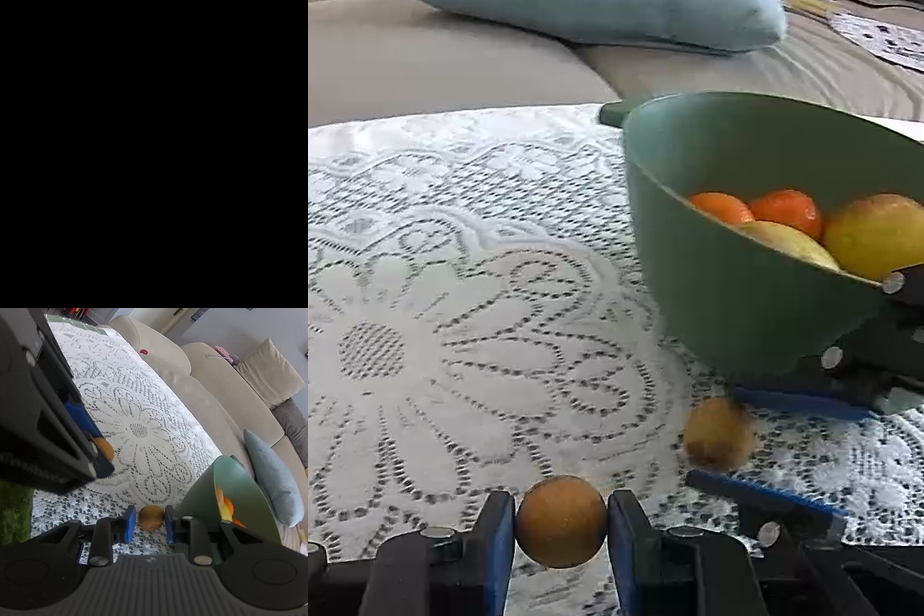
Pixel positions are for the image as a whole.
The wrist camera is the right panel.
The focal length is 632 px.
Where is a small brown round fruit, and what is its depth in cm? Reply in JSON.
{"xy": [560, 534], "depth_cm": 14.5}
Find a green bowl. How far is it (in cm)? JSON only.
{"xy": [734, 301], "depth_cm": 20.2}
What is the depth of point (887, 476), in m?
0.221
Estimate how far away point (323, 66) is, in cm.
55.1
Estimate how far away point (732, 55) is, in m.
0.684
